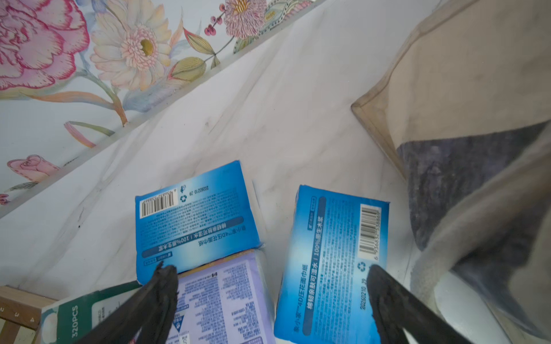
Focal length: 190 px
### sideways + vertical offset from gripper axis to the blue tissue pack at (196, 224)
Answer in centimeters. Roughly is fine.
It's 8cm left and 5cm down.

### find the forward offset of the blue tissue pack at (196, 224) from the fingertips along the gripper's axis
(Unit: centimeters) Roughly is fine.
9cm in the pointing direction.

